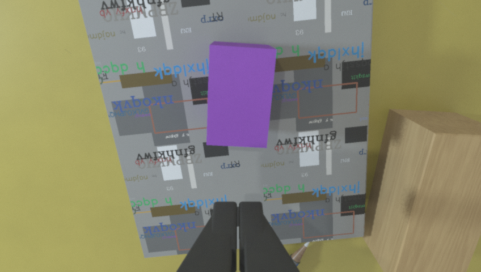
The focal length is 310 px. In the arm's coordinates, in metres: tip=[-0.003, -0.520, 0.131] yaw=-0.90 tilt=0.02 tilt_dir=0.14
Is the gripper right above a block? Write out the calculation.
Block: pixel (239, 93)
Spot straight below the gripper: (236, 157)
Offset right in the image ≈ 0.002 m
Offset up in the image ≈ 0.047 m
Image right, in the arm's axes = (cos(yaw), sin(yaw)) = (cos(-0.90), sin(-0.90)) = (0.622, -0.783)
Image up, in the arm's axes = (-sin(yaw), cos(yaw)) = (0.783, 0.622)
Move = offset right × image right + offset up × image up = 0.002 × (0.622, -0.783) + 0.047 × (0.783, 0.622) = (0.038, 0.028) m
Target = tip + move = (-0.003, -0.520) + (0.038, 0.028) = (0.035, -0.492) m
Length of the move = √(0.038² + 0.028²) = 0.047 m
Lined up (within 0.02 m)? 0.047 ≥ 0.02, so no
